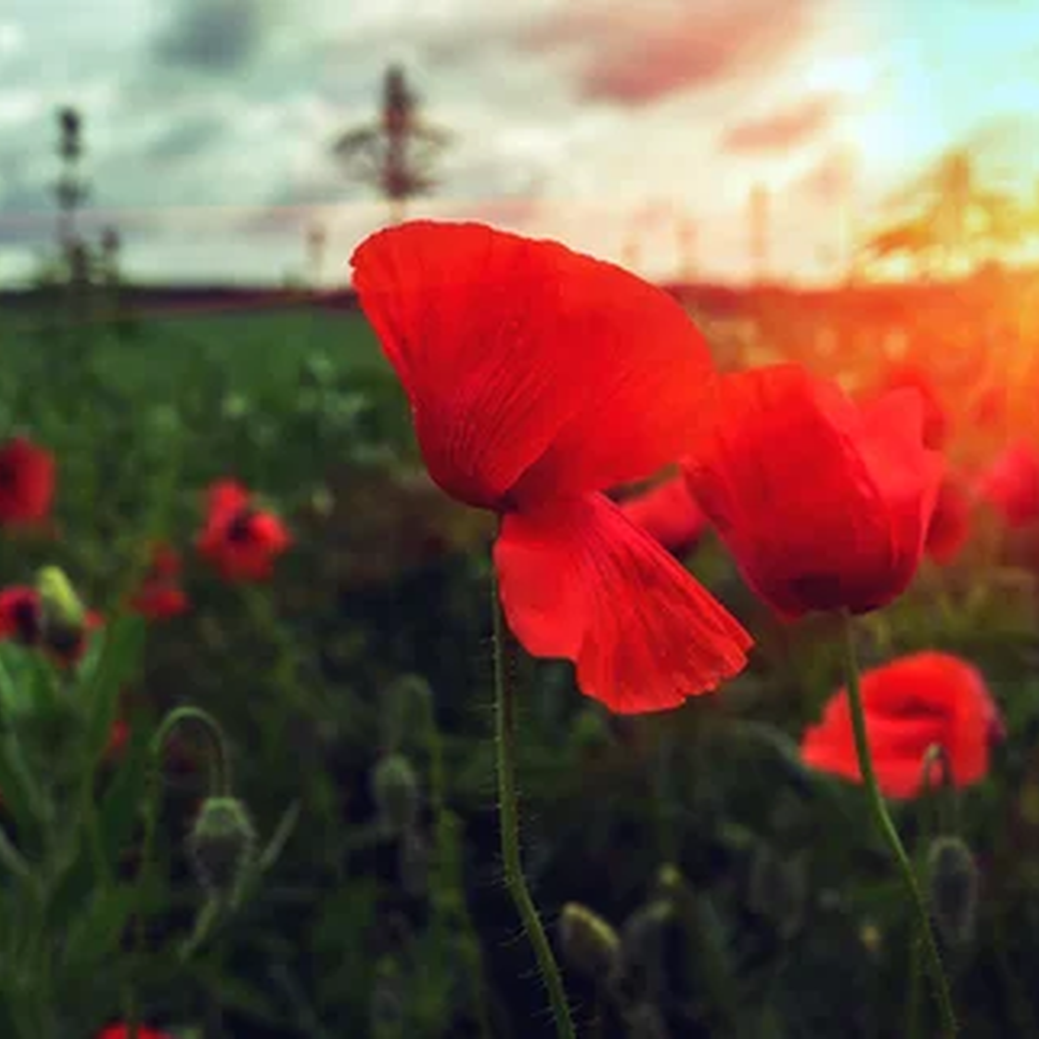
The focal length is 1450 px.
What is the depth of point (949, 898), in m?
0.30
